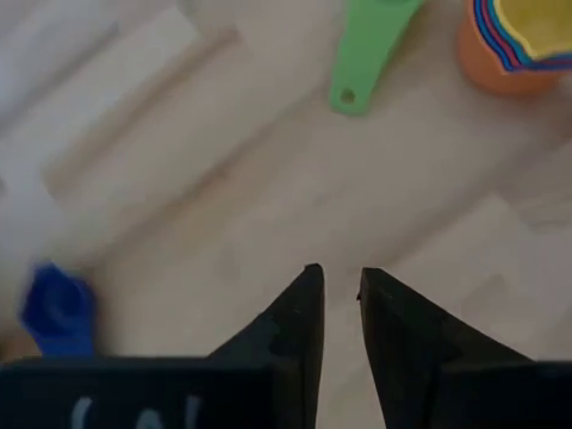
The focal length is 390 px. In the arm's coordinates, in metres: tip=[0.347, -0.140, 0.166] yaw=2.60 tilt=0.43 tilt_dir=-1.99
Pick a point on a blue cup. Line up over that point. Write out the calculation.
Blue cup: at (58, 310)
Going straight down, the gripper lands at: (339, 262)
Error right in the image ≈ -0.216 m
Error up in the image ≈ -0.037 m
Image right, in the arm's axes = (cos(yaw), sin(yaw)) = (cos(2.60), sin(2.60)) = (-0.857, 0.516)
Image up, in the arm's axes = (-sin(yaw), cos(yaw)) = (-0.516, -0.857)
Move = error right × image right + error up × image up = -0.216 × (-0.857, 0.516) + (-0.037) × (-0.516, -0.857) = (0.204, -0.080) m
New position = tip + move = (0.347, -0.140) + (0.204, -0.080) = (0.551, -0.220) m
Length of the move = √(0.204² + (-0.080)²) = 0.219 m
Already lined up (within 0.02 m)? 0.219 ≥ 0.02, so no
